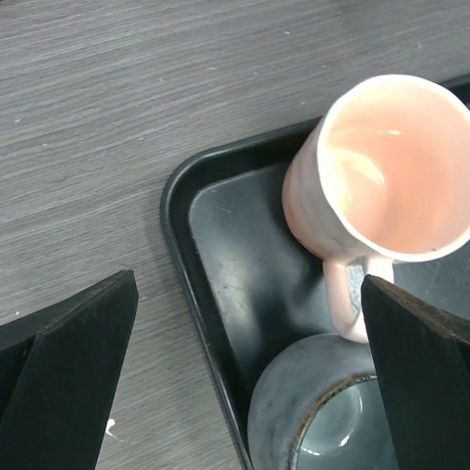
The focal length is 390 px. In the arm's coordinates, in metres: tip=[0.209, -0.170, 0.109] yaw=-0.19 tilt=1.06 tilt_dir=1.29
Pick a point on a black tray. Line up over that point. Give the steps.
Black tray: pixel (186, 225)
Going straight down, the gripper lands at: (224, 287)
Error right in the picture ≈ -0.025 m
Error up in the picture ≈ 0.037 m
Picture right, in the arm's axes = (cos(yaw), sin(yaw)) = (cos(-0.19), sin(-0.19)) = (0.982, -0.189)
Picture up, in the arm's axes = (-sin(yaw), cos(yaw)) = (0.189, 0.982)
Move = error right × picture right + error up × picture up = -0.025 × (0.982, -0.189) + 0.037 × (0.189, 0.982) = (-0.018, 0.041) m
Goal = tip + move = (0.209, -0.170) + (-0.018, 0.041) = (0.191, -0.129) m
Distance to move = √((-0.018)² + 0.041²) = 0.045 m
Lined up to begin with (within 0.02 m)? 0.045 ≥ 0.02, so no
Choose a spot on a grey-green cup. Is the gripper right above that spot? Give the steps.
Grey-green cup: pixel (332, 412)
Going straight down, the gripper lands at: (224, 287)
Error right in the picture ≈ 0.065 m
Error up in the picture ≈ -0.075 m
Picture right, in the arm's axes = (cos(yaw), sin(yaw)) = (cos(-0.19), sin(-0.19)) = (0.982, -0.189)
Picture up, in the arm's axes = (-sin(yaw), cos(yaw)) = (0.189, 0.982)
Move = error right × picture right + error up × picture up = 0.065 × (0.982, -0.189) + (-0.075) × (0.189, 0.982) = (0.050, -0.086) m
Goal = tip + move = (0.209, -0.170) + (0.050, -0.086) = (0.259, -0.256) m
Distance to move = √(0.050² + (-0.086)²) = 0.099 m
Lined up (within 0.02 m)? 0.099 ≥ 0.02, so no
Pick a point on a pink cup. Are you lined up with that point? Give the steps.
Pink cup: pixel (400, 166)
Going straight down, the gripper lands at: (224, 287)
Error right in the picture ≈ 0.103 m
Error up in the picture ≈ 0.074 m
Picture right, in the arm's axes = (cos(yaw), sin(yaw)) = (cos(-0.19), sin(-0.19)) = (0.982, -0.189)
Picture up, in the arm's axes = (-sin(yaw), cos(yaw)) = (0.189, 0.982)
Move = error right × picture right + error up × picture up = 0.103 × (0.982, -0.189) + 0.074 × (0.189, 0.982) = (0.115, 0.053) m
Goal = tip + move = (0.209, -0.170) + (0.115, 0.053) = (0.324, -0.117) m
Distance to move = √(0.115² + 0.053²) = 0.127 m
Lined up (within 0.02 m)? 0.127 ≥ 0.02, so no
